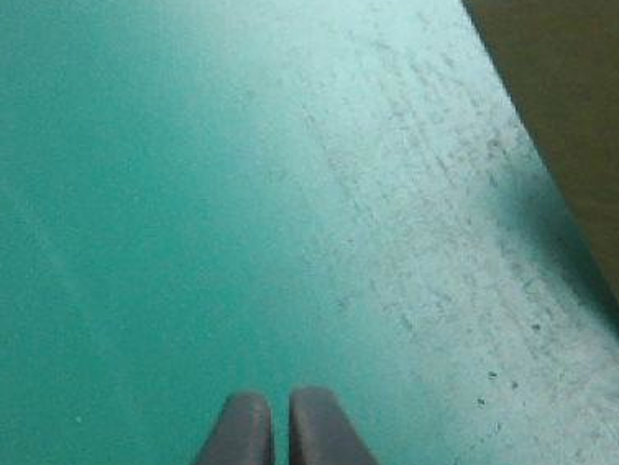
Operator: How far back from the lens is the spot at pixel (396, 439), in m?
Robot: around 0.380 m
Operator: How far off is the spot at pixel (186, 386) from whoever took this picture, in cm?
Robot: around 40.8 cm
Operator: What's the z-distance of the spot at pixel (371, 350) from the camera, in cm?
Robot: around 39.3 cm
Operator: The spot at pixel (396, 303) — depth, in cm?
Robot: around 39.7 cm
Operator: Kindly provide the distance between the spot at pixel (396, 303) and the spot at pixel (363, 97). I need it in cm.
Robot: around 11.1 cm
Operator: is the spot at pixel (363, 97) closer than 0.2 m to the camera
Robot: no
